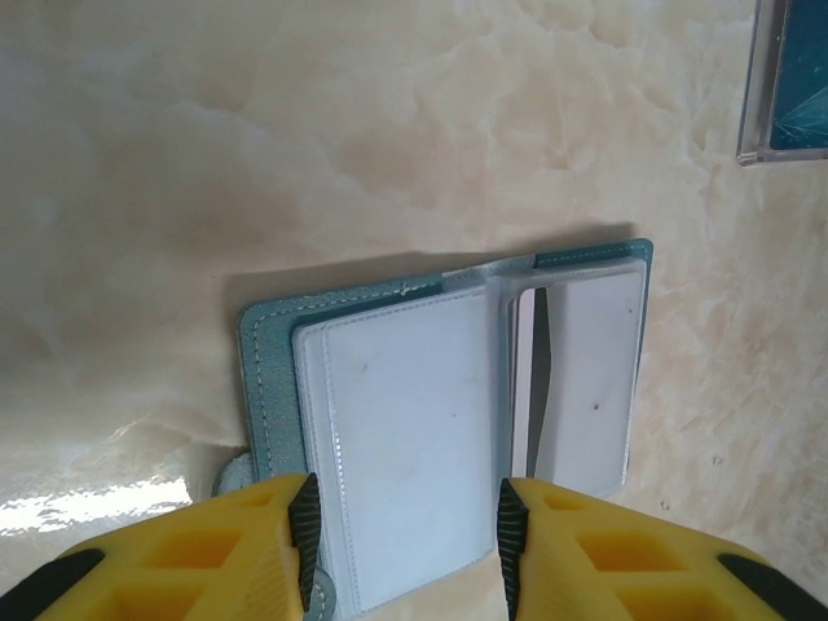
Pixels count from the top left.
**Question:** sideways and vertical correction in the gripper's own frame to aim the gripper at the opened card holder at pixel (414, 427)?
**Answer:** 0.1 centimeters right, 2.3 centimeters down

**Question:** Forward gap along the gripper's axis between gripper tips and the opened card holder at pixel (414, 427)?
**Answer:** 5.0 centimeters

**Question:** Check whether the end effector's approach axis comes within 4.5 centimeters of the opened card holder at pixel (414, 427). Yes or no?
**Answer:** yes

